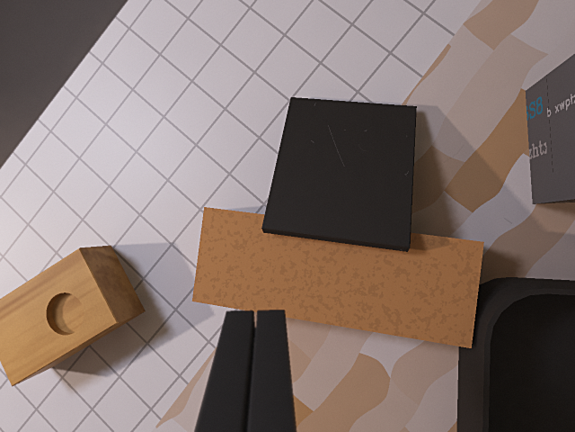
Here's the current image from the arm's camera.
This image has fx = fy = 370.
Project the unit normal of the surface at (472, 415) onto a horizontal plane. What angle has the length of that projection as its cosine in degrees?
0

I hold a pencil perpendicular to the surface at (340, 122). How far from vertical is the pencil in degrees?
23

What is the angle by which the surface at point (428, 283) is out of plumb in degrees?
90

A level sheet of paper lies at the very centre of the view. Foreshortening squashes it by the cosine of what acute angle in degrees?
9

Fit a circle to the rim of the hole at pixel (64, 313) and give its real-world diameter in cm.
2

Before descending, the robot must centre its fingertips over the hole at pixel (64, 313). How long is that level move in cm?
12

